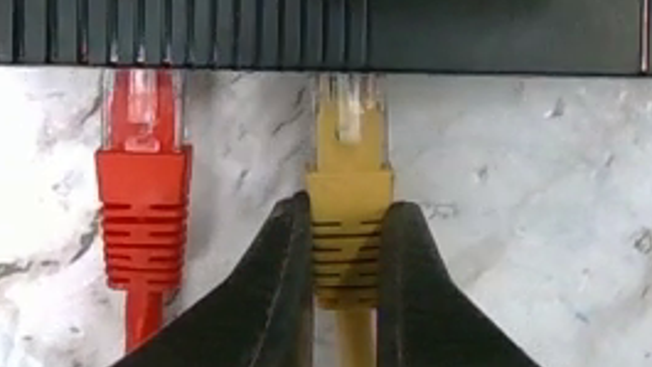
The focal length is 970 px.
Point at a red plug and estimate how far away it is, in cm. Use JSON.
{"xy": [146, 163], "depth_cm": 13.9}
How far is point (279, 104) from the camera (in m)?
0.157
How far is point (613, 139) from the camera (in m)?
0.164
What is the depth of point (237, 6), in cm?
13.0
